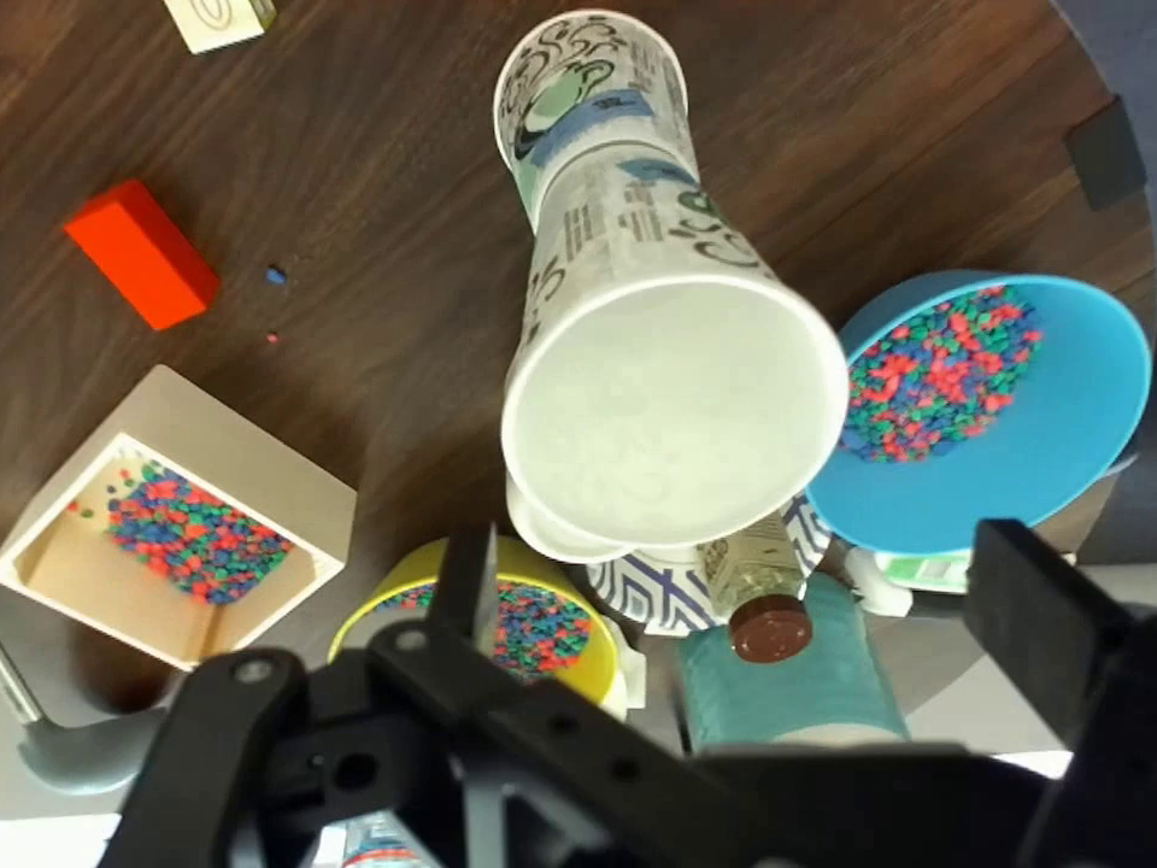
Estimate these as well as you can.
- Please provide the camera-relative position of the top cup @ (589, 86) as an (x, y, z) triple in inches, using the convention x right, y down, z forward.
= (0.3, -5.3, 13.3)
